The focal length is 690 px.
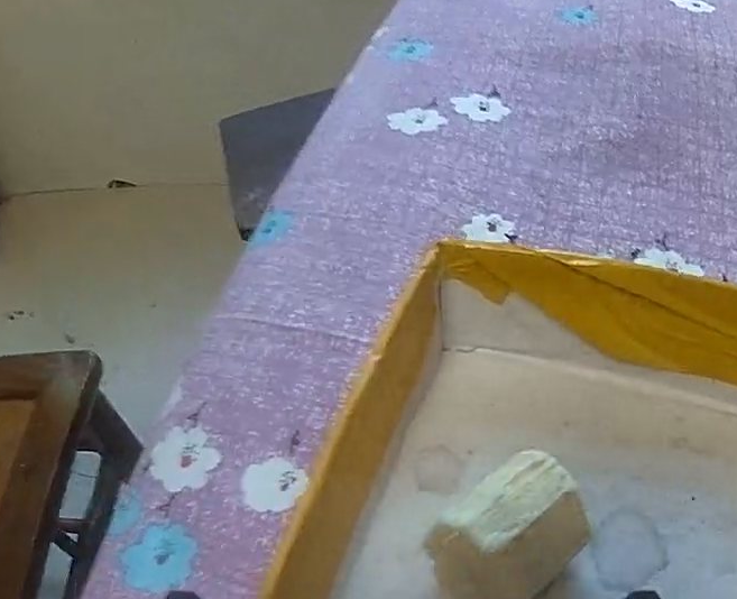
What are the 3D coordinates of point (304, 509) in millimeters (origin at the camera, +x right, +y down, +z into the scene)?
(-14, 45, 143)

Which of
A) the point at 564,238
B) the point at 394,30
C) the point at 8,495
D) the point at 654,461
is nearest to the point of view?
the point at 654,461

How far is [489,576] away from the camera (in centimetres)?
14.4

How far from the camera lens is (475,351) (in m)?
0.215

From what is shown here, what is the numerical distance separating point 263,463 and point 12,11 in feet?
4.994

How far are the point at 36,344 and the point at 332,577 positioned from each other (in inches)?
54.91

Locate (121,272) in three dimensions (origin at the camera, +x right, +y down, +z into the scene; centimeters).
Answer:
(-54.5, -7.4, 146.6)

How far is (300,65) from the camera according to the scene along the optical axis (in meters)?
1.301

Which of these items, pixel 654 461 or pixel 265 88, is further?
pixel 265 88

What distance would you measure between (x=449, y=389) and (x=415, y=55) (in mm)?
222

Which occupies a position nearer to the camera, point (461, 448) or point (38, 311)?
point (461, 448)

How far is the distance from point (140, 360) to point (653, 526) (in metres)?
1.228

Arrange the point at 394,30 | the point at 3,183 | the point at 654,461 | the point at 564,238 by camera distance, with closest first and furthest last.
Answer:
1. the point at 654,461
2. the point at 564,238
3. the point at 394,30
4. the point at 3,183

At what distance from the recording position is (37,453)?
55.7 centimetres

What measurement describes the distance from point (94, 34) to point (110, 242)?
49.1 cm

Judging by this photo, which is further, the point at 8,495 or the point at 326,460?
the point at 8,495

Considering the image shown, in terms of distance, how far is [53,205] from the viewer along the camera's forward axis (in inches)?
66.95

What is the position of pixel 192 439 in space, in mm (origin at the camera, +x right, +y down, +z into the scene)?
(-56, 43, 210)

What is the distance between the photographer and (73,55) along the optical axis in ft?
4.510

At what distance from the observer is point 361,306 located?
0.776ft

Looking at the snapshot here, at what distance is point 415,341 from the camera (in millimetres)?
190

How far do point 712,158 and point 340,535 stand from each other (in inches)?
9.10

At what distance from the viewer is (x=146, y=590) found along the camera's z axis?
176 millimetres
